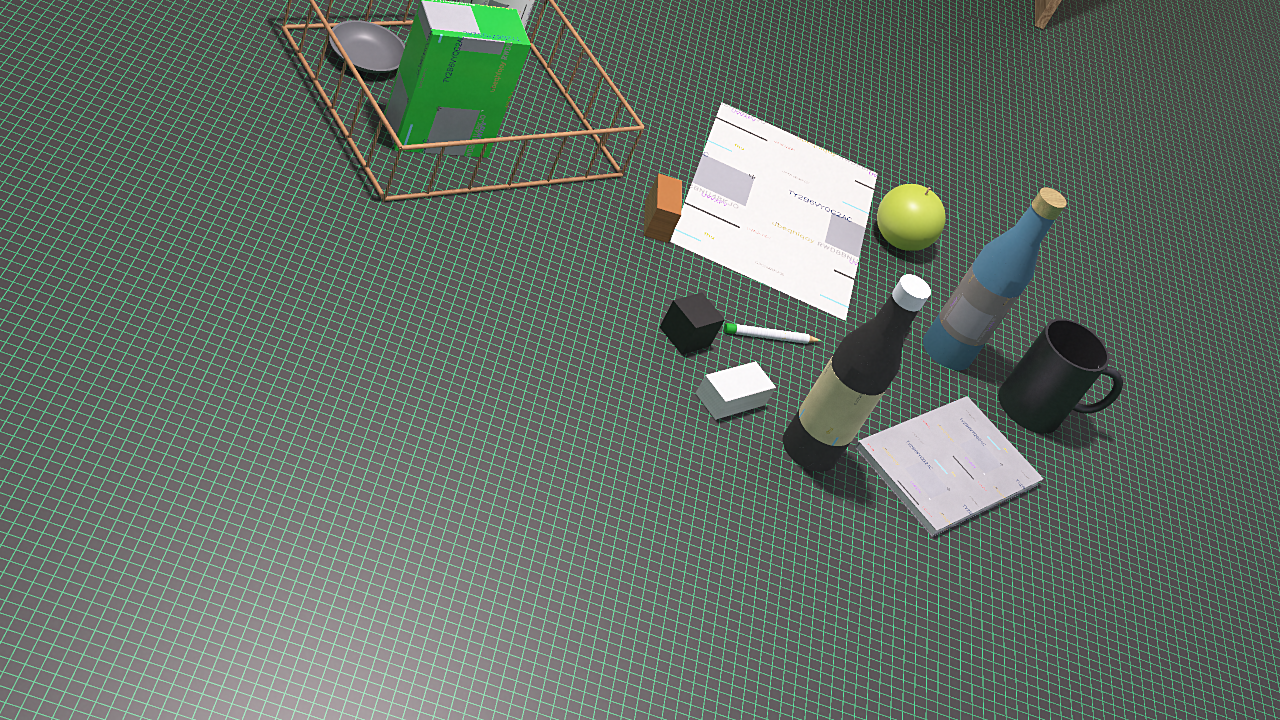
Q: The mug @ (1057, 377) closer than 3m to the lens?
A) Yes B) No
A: A
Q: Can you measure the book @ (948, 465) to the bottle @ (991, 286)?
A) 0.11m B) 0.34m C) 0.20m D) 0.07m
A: C
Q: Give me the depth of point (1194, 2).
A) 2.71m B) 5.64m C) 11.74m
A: A
